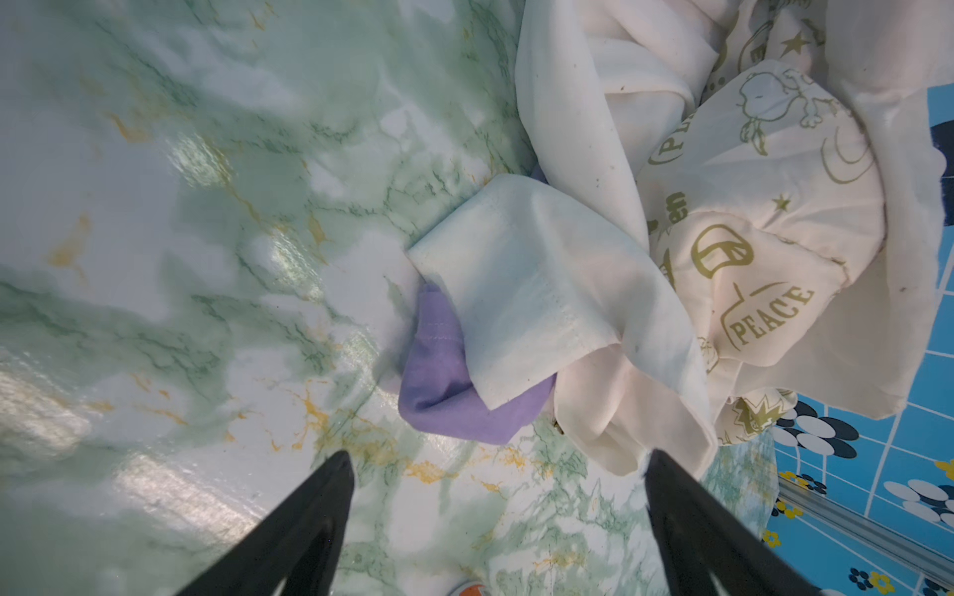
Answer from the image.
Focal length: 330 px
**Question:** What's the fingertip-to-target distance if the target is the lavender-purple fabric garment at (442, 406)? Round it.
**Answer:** 3 in.

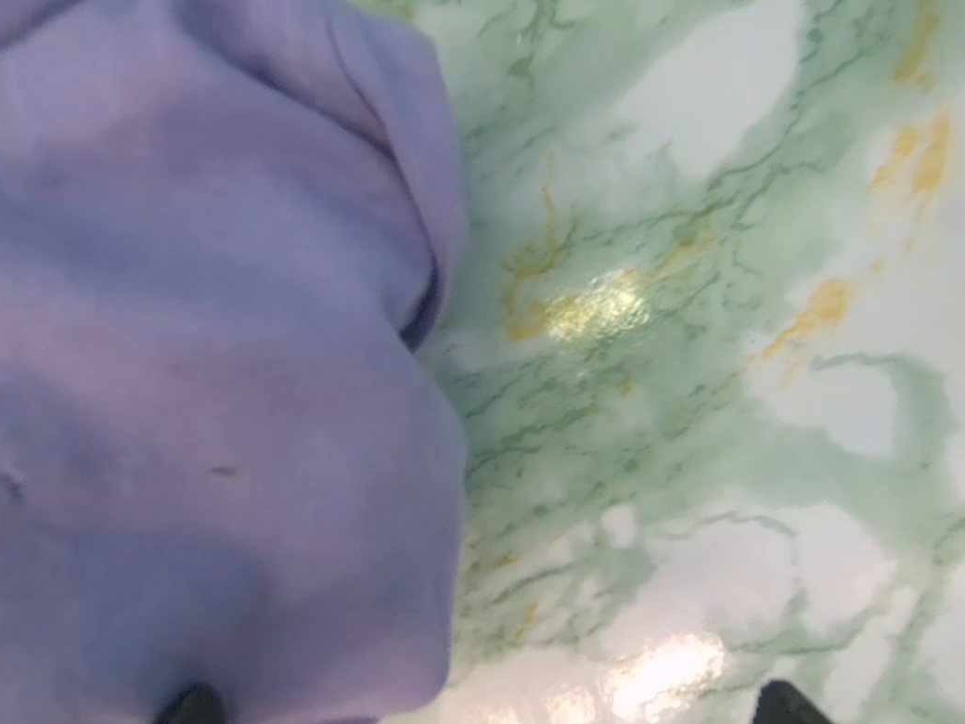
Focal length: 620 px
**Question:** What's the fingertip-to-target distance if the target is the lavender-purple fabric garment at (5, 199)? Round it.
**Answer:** 4 in.

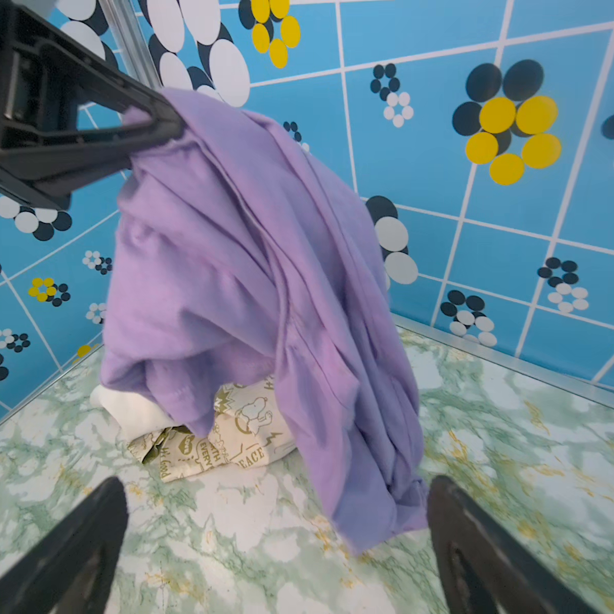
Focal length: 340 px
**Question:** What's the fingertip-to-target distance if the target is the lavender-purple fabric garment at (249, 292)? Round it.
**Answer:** 4 in.

